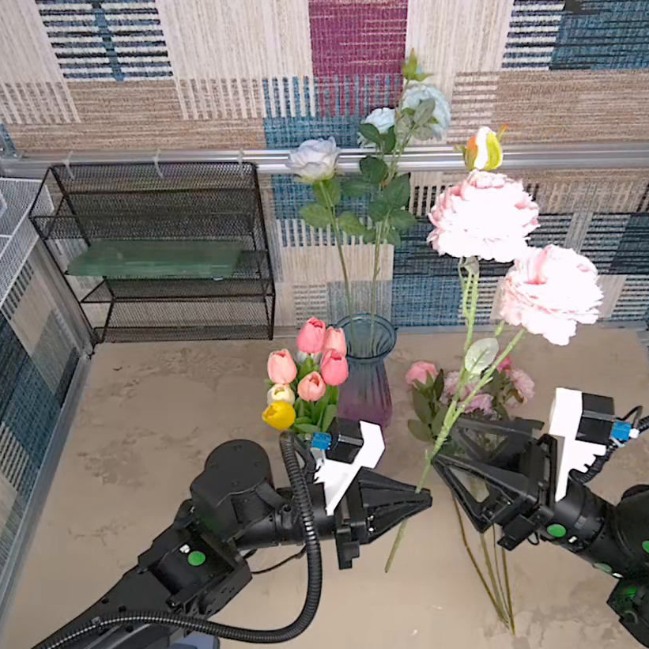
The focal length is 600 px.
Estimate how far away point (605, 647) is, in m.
0.847
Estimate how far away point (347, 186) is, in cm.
90.0
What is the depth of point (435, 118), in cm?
83.9
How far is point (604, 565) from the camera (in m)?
0.534
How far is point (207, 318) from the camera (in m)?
1.249
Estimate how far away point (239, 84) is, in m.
0.880
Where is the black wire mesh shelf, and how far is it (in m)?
(149, 249), 1.078 m
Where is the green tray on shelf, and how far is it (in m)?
(126, 258), 0.994 m
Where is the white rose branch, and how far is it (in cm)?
(366, 191), 89.8 cm
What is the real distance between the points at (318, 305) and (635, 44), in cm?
68.0
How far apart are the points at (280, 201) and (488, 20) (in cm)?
42.3
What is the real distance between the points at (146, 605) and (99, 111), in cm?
75.1
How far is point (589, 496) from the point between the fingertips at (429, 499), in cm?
15.5
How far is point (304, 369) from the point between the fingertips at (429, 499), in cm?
24.9
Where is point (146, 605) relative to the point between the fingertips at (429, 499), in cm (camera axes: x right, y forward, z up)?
-25.2, -10.8, -6.9
